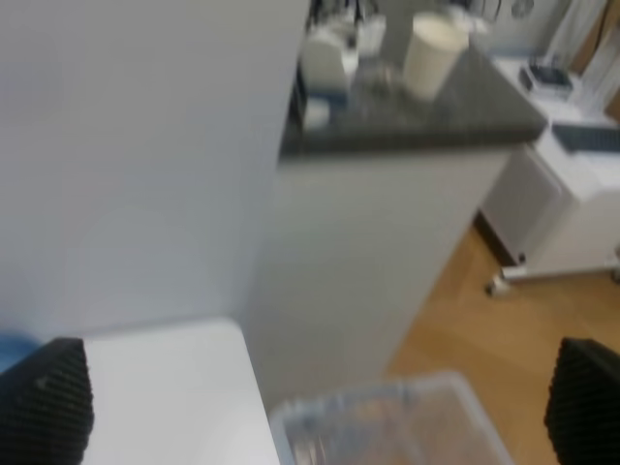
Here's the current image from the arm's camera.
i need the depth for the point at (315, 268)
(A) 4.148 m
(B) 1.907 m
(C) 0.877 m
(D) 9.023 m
(C) 0.877 m
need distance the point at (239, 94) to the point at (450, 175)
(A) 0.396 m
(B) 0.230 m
(A) 0.396 m
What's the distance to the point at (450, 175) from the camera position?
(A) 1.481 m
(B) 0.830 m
(B) 0.830 m
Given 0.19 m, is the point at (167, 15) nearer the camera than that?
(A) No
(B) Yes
(A) No
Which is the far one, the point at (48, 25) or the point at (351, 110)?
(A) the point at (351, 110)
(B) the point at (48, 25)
(A) the point at (351, 110)
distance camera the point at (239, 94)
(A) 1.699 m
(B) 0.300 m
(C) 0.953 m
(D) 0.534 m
(D) 0.534 m
